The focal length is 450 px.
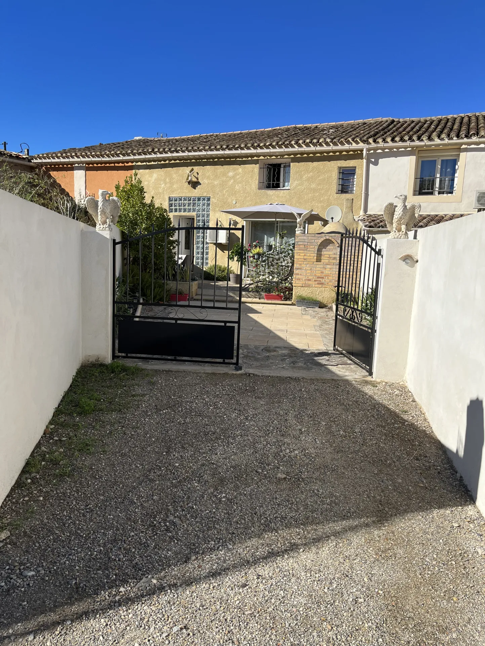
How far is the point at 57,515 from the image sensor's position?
3033 millimetres

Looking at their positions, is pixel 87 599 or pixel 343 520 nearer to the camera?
pixel 87 599

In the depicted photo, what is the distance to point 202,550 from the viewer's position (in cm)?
276

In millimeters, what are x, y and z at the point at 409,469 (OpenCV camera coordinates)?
(1461, 1283, 3914)

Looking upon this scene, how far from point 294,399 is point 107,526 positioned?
294 cm

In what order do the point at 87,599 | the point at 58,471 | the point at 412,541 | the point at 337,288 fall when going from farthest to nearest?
the point at 337,288 > the point at 58,471 > the point at 412,541 > the point at 87,599

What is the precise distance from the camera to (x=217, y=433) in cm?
445

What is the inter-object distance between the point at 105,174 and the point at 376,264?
15658 millimetres

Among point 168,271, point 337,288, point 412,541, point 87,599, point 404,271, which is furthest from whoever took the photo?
point 168,271

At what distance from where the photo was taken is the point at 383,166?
51.1 feet

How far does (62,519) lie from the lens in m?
2.99

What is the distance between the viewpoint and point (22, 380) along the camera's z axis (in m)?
3.47

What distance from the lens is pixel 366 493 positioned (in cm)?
350

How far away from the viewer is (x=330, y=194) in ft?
53.5

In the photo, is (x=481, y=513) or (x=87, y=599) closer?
(x=87, y=599)

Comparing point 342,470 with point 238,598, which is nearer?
point 238,598

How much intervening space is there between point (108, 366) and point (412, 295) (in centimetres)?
425

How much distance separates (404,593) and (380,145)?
1530 centimetres

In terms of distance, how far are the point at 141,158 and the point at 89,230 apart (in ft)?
44.2

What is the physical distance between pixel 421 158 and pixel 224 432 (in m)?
14.5

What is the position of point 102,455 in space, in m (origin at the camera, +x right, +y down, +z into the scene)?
(-1.21, 1.15, 3.88)

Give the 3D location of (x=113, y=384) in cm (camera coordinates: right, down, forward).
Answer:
(-160, 77, 557)

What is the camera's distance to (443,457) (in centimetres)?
414
